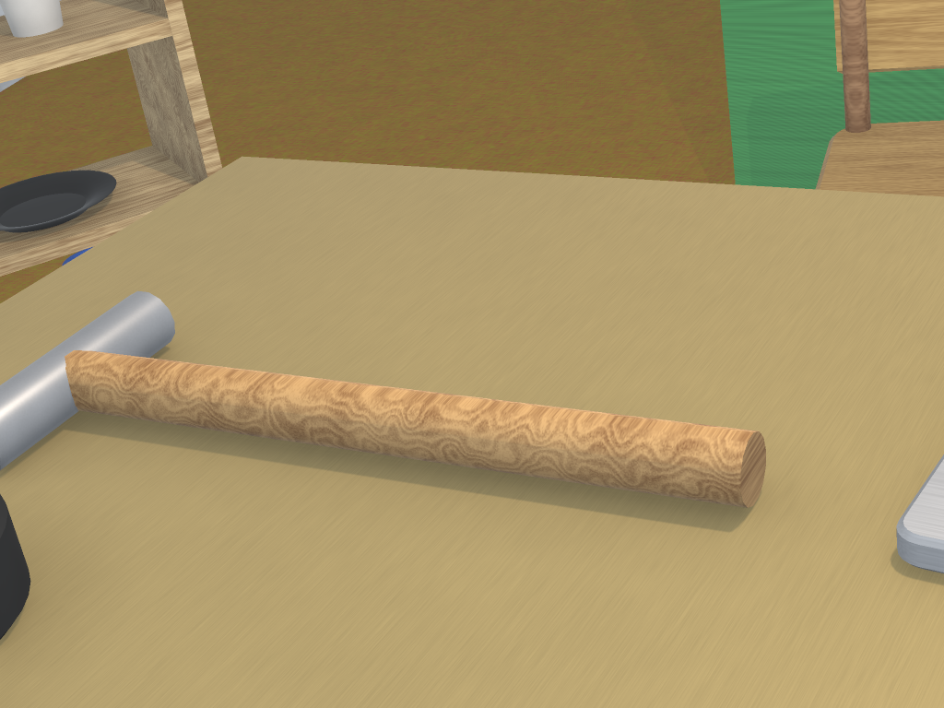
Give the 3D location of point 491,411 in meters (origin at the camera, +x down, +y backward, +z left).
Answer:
(0.020, -0.536, -0.007)

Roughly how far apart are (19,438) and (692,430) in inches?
10.47

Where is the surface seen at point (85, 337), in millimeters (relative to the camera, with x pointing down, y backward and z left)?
(-7, -643, 160)

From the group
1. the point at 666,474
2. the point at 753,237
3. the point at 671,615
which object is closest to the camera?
the point at 671,615

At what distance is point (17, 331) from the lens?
72.7 centimetres

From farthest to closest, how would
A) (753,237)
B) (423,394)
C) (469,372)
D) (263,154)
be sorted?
(263,154) → (753,237) → (469,372) → (423,394)

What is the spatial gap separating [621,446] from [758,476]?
45mm

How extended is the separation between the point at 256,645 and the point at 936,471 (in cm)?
21.8

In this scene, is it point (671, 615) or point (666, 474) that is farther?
point (666, 474)

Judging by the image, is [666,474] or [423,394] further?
[423,394]

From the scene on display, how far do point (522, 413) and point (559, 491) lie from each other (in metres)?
0.030

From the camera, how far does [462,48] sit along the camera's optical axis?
396.5 cm

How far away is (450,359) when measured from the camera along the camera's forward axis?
632 mm

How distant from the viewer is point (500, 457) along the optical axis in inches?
20.96

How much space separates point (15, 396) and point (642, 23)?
3.465 meters

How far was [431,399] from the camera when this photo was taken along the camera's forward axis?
55.0cm

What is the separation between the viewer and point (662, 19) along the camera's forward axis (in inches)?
154.04

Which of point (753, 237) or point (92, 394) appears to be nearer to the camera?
point (92, 394)

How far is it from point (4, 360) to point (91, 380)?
0.100 meters

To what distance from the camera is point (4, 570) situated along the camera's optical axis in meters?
0.501

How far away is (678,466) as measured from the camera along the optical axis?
49.9 centimetres

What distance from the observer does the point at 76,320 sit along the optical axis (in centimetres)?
72.8

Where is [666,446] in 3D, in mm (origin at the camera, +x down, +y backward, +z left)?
(30, -502, -63)
